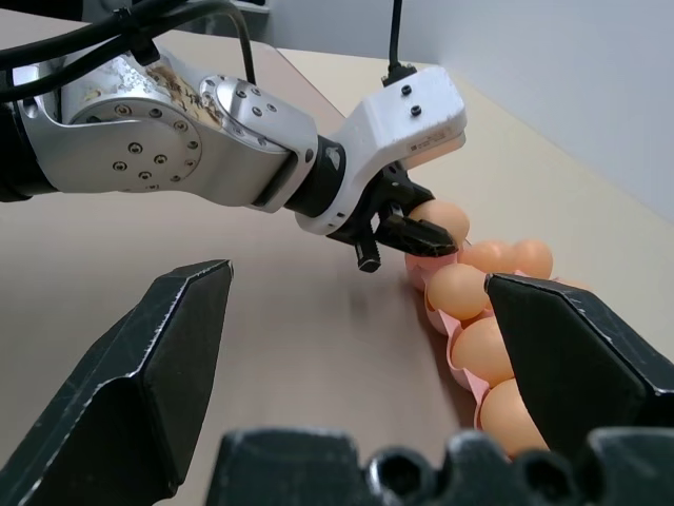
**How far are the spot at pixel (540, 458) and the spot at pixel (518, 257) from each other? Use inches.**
12.2 inches.

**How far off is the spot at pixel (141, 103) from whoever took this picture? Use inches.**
6.7 inches.

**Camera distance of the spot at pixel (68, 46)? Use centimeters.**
14.1 centimeters.

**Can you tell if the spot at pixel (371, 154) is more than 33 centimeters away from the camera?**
No.

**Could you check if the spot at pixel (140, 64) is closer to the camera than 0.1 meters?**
No.

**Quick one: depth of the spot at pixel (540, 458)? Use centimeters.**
5.1 centimeters.

